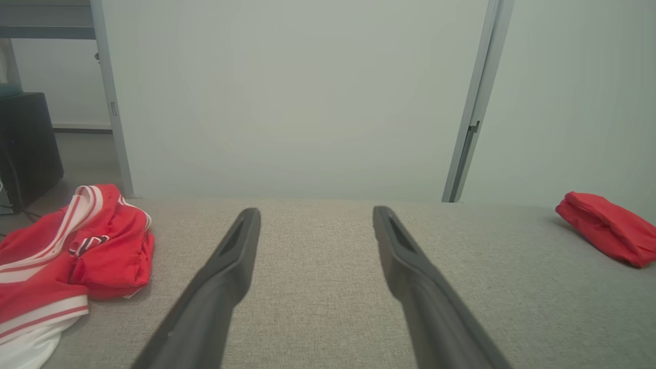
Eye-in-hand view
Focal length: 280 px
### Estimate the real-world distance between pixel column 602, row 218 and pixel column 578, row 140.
23.3 inches

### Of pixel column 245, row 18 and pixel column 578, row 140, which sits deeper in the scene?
pixel column 578, row 140

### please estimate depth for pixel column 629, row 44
30.8 inches

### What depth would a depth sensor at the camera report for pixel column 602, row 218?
17.6 inches

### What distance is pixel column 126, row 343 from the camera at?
9.0 inches

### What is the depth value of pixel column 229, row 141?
30.6 inches

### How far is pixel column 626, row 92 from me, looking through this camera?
32.9 inches

